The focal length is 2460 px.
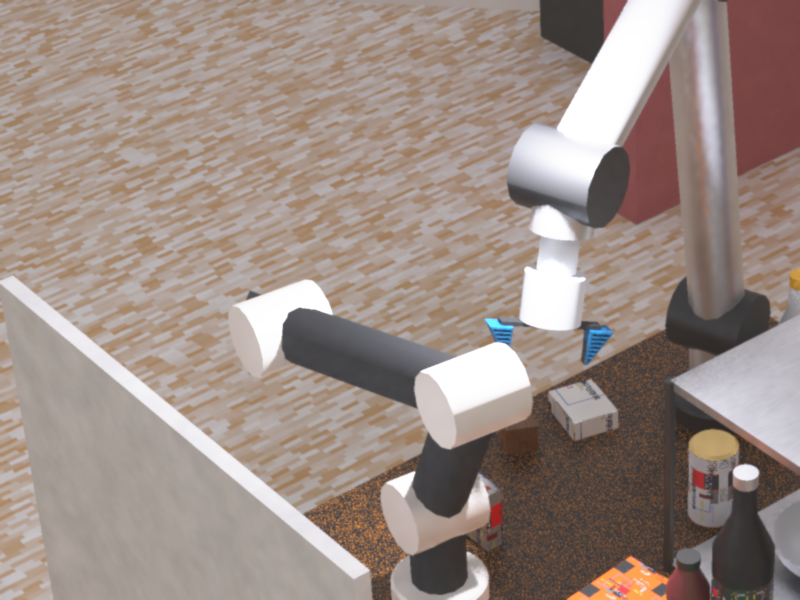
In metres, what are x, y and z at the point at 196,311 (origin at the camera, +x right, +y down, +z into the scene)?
(-0.423, 0.024, 5.111)

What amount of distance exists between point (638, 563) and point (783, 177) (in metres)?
2.419

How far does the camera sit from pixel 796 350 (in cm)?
310.6

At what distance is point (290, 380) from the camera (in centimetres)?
488.9

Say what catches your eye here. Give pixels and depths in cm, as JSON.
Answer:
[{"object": "bottle", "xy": [743, 546], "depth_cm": 294.5}, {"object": "box", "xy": [583, 409], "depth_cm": 348.8}]

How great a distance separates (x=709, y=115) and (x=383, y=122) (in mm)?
2609

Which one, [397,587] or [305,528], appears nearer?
[305,528]

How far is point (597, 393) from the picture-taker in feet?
11.542

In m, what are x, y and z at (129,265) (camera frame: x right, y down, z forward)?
(-0.580, -0.074, 5.272)

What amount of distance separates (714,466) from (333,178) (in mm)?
2405

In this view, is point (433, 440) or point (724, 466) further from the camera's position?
point (724, 466)

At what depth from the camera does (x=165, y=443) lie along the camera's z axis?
8.770ft

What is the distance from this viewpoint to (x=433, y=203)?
17.764 feet

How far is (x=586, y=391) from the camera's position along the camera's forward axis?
11.559 ft

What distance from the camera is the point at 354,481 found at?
460.8cm

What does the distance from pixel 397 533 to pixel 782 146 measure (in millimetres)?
2584

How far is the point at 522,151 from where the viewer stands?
9.639ft

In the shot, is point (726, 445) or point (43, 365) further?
point (726, 445)
